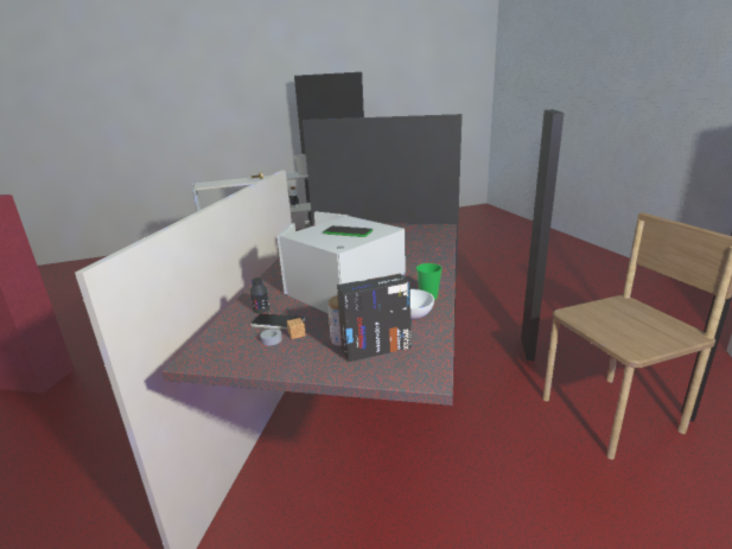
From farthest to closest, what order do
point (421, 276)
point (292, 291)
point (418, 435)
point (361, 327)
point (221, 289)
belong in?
point (418, 435)
point (221, 289)
point (292, 291)
point (421, 276)
point (361, 327)

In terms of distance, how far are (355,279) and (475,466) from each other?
39.26 inches

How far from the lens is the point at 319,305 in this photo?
4.401ft

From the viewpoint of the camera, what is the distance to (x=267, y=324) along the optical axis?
126.3 cm

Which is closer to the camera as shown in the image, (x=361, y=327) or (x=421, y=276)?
(x=361, y=327)

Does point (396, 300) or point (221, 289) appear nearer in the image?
point (396, 300)

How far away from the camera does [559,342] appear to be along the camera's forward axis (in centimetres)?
255.2

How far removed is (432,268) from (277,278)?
56.4 centimetres

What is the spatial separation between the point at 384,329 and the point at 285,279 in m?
0.481

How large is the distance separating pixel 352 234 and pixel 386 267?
144 mm

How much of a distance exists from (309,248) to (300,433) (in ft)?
3.419

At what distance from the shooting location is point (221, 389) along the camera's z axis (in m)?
1.625

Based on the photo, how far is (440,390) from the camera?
3.177 feet

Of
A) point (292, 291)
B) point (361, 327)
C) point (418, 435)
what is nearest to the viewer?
point (361, 327)

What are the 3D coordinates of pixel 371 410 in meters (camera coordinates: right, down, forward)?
(0.028, 0.638, 2.086)

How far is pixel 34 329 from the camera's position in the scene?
2268 mm

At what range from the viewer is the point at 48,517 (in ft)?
5.358

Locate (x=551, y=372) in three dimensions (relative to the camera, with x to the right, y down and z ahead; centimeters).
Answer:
(84.2, 44.9, 203.0)

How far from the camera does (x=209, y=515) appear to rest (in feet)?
5.156

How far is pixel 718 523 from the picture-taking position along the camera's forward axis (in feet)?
4.886

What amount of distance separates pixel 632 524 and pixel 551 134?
4.995 ft

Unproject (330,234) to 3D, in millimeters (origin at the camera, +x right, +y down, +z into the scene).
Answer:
(-109, -123, 1364)
